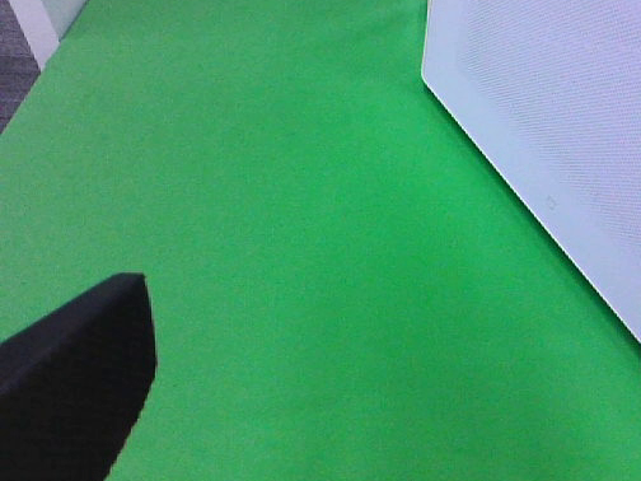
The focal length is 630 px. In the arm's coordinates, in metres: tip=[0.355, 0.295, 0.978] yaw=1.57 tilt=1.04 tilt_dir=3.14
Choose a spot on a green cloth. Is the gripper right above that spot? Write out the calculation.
Green cloth: at (233, 136)
Going straight down, the gripper lands: below the image
Gap right in the image ~ -0.120 m
Gap up in the image ~ 0.255 m
Image right, in the arm's axes = (cos(yaw), sin(yaw)) = (cos(1.57), sin(1.57)) = (0.001, 1.000)
Image up, in the arm's axes = (-sin(yaw), cos(yaw)) = (-1.000, 0.001)
Move = gap right * image right + gap up * image up = -0.120 * (0.001, 1.000) + 0.255 * (-1.000, 0.001) = (-0.255, -0.120) m
New position = tip + move = (0.355, 0.295) + (-0.255, -0.120) = (0.100, 0.175) m
Distance to move = sqrt((-0.255)**2 + (-0.120)**2) = 0.282 m
Lined up (within 0.02 m)? 0.282 >= 0.02, so no
